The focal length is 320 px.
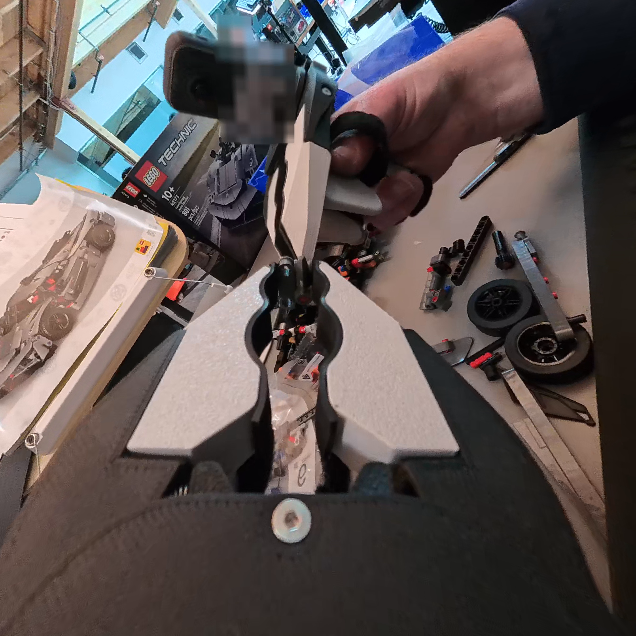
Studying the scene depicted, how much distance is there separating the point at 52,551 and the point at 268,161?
0.234 m

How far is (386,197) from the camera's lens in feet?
0.686

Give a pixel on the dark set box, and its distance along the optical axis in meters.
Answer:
(198, 183), 0.555 meters

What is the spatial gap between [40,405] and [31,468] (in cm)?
6.2

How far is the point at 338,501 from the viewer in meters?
0.054

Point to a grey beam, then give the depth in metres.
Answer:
[535,277], 0.230 metres

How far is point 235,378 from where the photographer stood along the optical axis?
0.078 metres

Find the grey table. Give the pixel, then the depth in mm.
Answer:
(449, 232), 324 mm

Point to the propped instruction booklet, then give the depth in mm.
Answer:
(17,302), 322 mm

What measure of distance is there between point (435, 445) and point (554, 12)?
26.6cm

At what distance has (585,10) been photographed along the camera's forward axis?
0.186 meters

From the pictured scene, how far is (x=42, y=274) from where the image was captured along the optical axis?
33.8 centimetres

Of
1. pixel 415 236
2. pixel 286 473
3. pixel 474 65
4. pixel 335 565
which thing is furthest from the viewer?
pixel 415 236

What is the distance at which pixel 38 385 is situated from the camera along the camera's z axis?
0.294 m

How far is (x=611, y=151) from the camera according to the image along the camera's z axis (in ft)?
0.767

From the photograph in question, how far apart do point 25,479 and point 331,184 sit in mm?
379

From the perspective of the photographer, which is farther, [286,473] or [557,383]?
[286,473]

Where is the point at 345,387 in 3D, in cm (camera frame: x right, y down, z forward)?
(0.6, 1.6, 7.8)

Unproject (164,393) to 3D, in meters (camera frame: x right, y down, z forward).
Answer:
(-0.036, 0.017, 0.073)

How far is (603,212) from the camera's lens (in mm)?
217

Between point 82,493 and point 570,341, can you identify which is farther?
point 570,341
